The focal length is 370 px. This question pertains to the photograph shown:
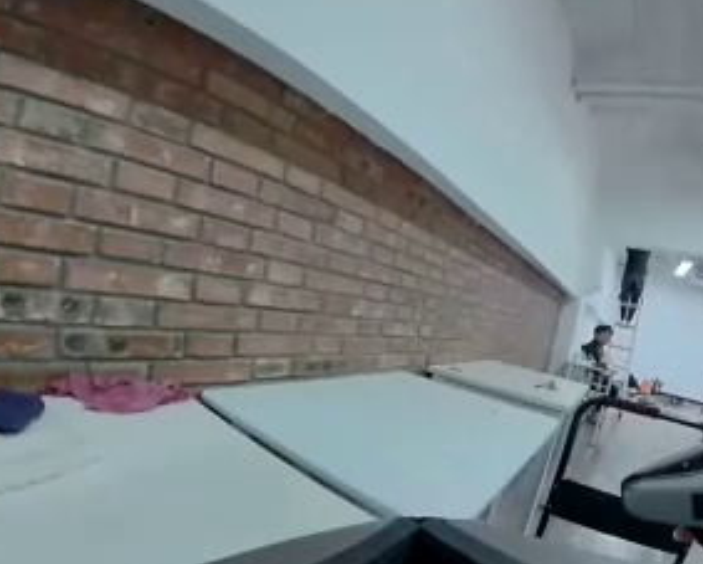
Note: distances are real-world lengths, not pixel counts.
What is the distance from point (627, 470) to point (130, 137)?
3.508 metres

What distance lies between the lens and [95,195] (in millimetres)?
585

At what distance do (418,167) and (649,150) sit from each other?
3.570 m

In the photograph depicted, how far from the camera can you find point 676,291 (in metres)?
4.450

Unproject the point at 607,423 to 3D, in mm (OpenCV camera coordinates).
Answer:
(2989, 1610, 3558)

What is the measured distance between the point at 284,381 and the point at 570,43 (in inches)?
109.45

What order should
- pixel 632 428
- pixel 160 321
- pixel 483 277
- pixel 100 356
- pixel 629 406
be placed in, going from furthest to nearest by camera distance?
pixel 632 428, pixel 483 277, pixel 629 406, pixel 160 321, pixel 100 356

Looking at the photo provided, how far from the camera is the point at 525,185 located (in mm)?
1712

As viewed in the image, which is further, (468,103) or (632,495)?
(468,103)

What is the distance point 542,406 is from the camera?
45.80 inches

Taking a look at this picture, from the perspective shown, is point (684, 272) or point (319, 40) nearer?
point (319, 40)

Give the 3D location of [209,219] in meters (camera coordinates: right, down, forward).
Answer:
(-0.284, -0.128, 0.751)

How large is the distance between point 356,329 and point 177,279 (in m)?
0.565

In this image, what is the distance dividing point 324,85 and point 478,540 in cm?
83.7

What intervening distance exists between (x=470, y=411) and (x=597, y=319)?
13.694 feet

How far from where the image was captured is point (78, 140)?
1.808 feet

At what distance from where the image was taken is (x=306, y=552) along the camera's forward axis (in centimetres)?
8.0

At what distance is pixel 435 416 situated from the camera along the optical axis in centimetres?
85.7

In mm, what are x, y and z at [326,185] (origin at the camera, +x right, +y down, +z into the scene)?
(-66, -250, 973)

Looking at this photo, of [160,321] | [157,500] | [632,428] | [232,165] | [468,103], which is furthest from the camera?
[632,428]

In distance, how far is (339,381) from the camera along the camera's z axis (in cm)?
103.9

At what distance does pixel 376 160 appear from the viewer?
1.100 metres
